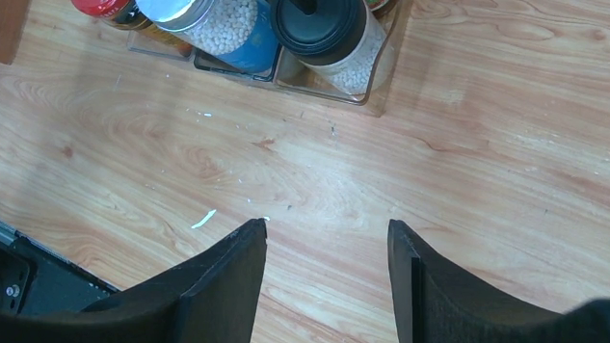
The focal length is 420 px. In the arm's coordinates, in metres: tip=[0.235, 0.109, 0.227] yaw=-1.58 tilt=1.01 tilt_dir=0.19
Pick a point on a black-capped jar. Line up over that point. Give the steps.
Black-capped jar: at (323, 21)
Where the gripper would land: (412, 223)
Error right in the image ≈ -0.037 m
Error up in the image ≈ 0.129 m
Image right, in the arm's axes = (cos(yaw), sin(yaw)) = (cos(-1.58), sin(-1.58)) = (-0.009, -1.000)
Image up, in the arm's axes = (-sin(yaw), cos(yaw)) = (1.000, -0.009)
Move = error right × image right + error up × image up = -0.037 × (-0.009, -1.000) + 0.129 × (1.000, -0.009) = (0.129, 0.036) m
New position = tip + move = (0.235, 0.109) + (0.129, 0.036) = (0.364, 0.145) m
Length of the move = √(0.129² + 0.036²) = 0.134 m
Lined up before the move (within 0.02 m)? 0.134 ≥ 0.02, so no
